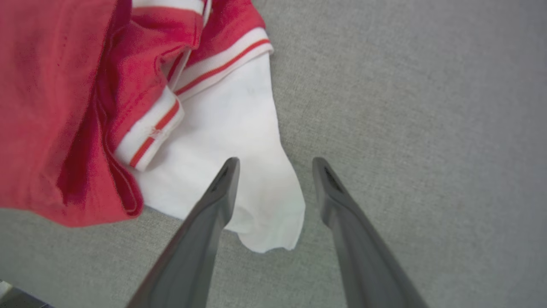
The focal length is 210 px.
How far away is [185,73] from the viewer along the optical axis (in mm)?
127

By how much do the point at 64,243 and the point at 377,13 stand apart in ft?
0.881

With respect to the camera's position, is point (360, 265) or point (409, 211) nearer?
point (360, 265)

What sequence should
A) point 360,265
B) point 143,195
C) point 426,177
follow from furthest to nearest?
point 426,177 → point 143,195 → point 360,265

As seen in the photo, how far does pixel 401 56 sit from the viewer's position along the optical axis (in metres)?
0.148

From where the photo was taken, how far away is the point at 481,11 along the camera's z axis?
6.43 inches

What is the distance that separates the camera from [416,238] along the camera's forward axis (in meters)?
0.137

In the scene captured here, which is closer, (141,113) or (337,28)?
(141,113)

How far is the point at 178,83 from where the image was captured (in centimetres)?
12.5

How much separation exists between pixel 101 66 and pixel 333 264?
0.168 m

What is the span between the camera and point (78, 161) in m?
0.093

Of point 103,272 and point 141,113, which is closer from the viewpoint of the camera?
point 141,113

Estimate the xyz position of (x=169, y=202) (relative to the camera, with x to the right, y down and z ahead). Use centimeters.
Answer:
(-6.2, 3.0, 12.4)

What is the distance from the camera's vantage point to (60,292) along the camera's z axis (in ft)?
0.416

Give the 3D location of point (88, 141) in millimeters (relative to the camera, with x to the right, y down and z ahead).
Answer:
(-84, -5, 93)

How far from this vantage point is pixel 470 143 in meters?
0.147

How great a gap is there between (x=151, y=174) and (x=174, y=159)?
0.051 feet

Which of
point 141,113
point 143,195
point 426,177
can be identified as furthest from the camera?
point 426,177

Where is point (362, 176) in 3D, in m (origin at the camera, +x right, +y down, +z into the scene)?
(0.059, 0.016, 0.137)

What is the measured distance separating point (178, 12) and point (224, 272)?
5.99 inches

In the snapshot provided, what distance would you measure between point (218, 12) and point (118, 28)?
5.9 centimetres

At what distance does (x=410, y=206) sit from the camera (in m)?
0.138

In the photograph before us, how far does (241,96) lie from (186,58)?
3.7 cm
